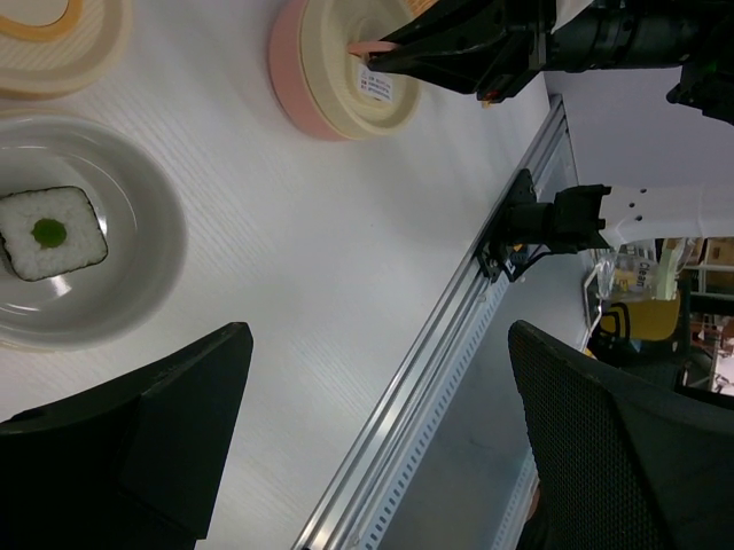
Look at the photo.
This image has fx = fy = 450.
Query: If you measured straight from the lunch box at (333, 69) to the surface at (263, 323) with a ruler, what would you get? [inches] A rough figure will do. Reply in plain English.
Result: 8 in or so.
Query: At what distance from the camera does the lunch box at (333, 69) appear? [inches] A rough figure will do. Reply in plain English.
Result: Around 12 in.
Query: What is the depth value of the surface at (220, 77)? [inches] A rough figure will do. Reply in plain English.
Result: The surface at (220, 77) sits about 12 in away.
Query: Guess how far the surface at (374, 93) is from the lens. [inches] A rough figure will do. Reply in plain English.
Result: I'd estimate 13 in.
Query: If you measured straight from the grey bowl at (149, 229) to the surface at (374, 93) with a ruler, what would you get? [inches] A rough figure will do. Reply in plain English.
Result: Looks like 7 in.
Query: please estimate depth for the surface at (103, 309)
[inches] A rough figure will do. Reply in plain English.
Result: 10 in or so.
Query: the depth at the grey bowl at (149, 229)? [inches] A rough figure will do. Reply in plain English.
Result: Estimated at 10 in.
